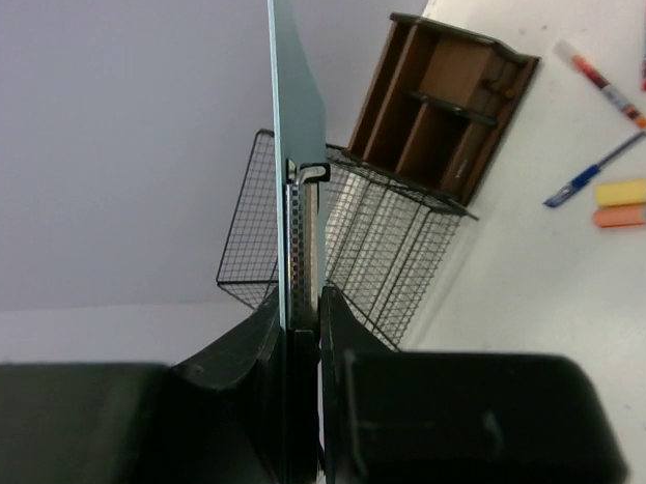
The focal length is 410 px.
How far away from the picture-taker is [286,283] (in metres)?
0.117

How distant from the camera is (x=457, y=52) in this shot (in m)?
0.485

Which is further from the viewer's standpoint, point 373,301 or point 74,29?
point 373,301

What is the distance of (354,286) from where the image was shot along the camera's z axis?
2.408 ft

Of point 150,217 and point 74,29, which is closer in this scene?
point 74,29

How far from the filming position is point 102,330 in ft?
2.001

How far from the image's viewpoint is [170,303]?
2.372 feet

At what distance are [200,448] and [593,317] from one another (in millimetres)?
494

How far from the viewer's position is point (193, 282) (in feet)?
2.382

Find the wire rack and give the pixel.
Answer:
(382, 239)

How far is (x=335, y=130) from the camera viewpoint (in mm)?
687

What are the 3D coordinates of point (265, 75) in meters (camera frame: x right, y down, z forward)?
(-0.081, -0.237, 0.577)

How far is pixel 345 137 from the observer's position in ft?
2.317

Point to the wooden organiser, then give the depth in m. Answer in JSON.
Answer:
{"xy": [449, 100], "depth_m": 0.491}

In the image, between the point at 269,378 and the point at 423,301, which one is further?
the point at 423,301

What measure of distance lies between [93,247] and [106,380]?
64.9cm

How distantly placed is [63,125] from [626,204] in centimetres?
64.0

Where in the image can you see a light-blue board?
(295, 110)

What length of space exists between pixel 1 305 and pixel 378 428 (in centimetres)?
72.4

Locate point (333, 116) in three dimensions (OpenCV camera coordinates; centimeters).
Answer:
(1.7, -20.6, 66.9)
